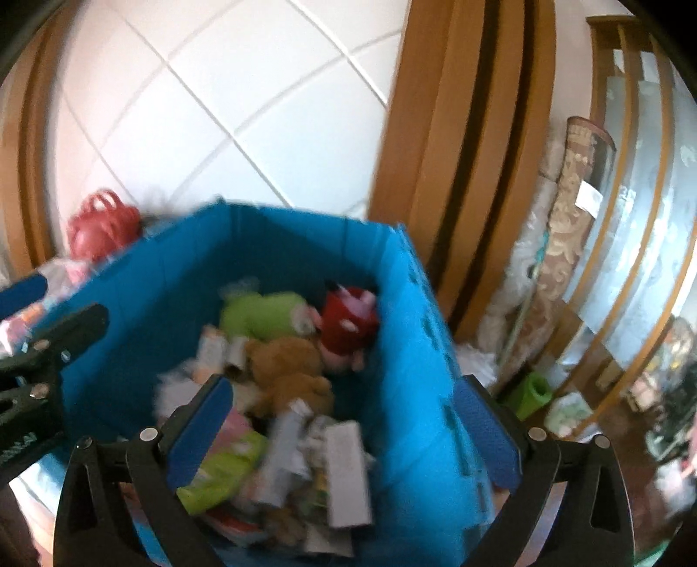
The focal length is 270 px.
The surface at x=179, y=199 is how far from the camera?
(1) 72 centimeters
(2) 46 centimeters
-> (1) 72 centimeters
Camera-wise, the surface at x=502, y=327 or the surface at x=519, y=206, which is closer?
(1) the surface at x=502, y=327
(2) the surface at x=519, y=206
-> (2) the surface at x=519, y=206
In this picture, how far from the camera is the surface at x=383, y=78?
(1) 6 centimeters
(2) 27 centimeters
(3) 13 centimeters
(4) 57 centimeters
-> (4) 57 centimeters
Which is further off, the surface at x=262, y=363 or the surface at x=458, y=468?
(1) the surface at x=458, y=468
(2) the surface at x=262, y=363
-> (2) the surface at x=262, y=363
